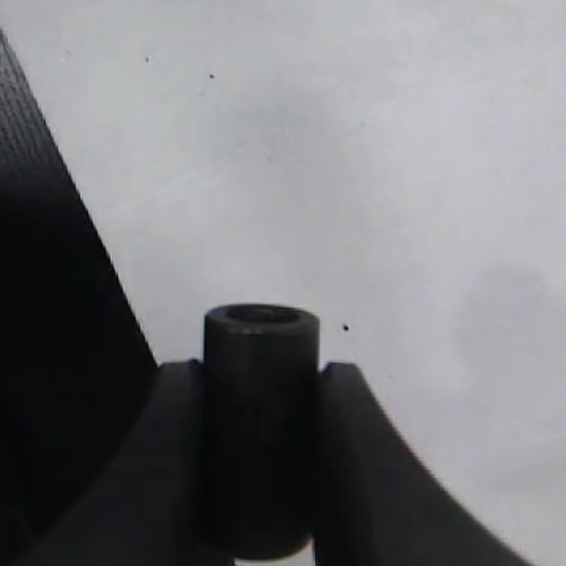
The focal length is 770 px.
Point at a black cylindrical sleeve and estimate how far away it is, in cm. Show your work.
Position in the image: (260, 437)
Edges: (257, 560), (261, 305)
Apparent span = √((261 − 257)² + (560 − 305)²) = 255 px
Actual span ≈ 3.5 cm
Depth = focal length × actual span ÷ apparent span = 770 × 3.5 ÷ 255 = 10.6 cm
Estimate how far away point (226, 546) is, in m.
0.105
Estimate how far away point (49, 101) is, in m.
0.280
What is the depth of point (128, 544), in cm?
7.2
